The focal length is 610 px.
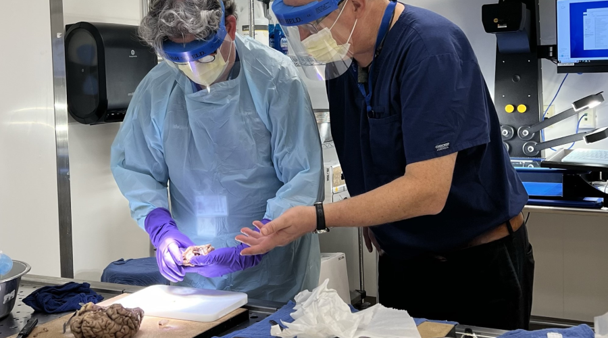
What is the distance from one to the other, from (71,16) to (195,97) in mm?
1587

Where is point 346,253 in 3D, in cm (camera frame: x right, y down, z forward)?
(27, 53, 385)

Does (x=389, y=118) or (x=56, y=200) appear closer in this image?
(x=389, y=118)

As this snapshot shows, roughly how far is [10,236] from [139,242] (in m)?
0.85

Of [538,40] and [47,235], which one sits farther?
[538,40]

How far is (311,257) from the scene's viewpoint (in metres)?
1.75

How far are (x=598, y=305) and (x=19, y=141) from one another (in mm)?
3092

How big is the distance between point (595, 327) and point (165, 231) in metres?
1.02

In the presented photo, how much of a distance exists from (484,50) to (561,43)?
0.51 metres

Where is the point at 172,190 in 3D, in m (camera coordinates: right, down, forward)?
(-0.38, 0.06, 1.76)

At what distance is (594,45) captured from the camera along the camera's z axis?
118 inches

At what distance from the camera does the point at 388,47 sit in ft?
4.63

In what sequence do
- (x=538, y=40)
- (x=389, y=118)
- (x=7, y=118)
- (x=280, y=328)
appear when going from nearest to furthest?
(x=280, y=328), (x=389, y=118), (x=7, y=118), (x=538, y=40)

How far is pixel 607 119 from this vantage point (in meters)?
3.25

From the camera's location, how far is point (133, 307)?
142 centimetres

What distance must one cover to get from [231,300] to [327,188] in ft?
6.32

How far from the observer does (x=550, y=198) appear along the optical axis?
9.13ft

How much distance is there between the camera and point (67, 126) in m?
2.82

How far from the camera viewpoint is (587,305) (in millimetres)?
3436

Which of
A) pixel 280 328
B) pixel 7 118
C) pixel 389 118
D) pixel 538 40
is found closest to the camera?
pixel 280 328

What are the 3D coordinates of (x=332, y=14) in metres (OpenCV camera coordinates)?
(0.06, -0.33, 1.32)

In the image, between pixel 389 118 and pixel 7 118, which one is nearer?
pixel 389 118

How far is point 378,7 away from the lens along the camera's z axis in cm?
140
